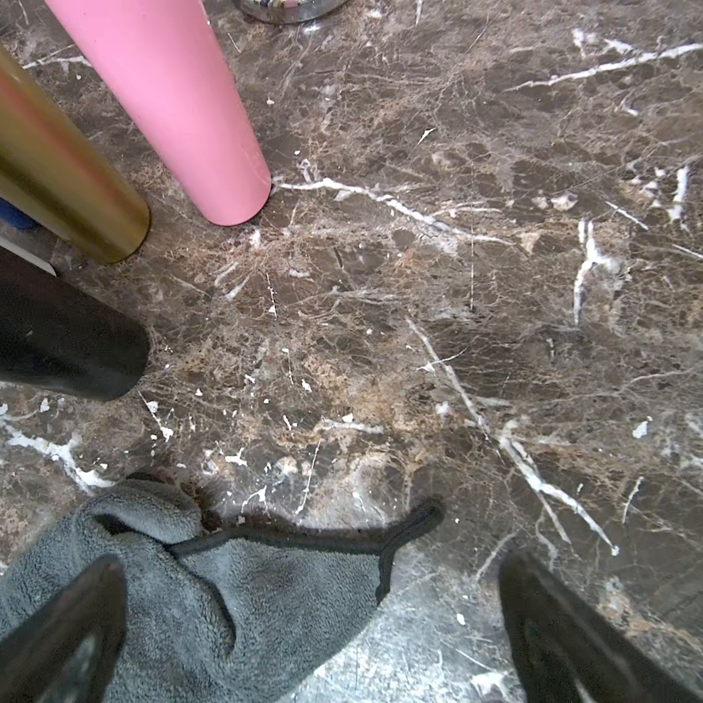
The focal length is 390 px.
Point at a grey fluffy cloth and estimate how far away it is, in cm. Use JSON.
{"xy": [249, 604], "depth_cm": 21.3}
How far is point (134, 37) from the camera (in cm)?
17.5
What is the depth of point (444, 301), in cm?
27.1
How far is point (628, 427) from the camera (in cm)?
23.4
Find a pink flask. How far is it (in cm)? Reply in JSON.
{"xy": [147, 42], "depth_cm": 17.9}
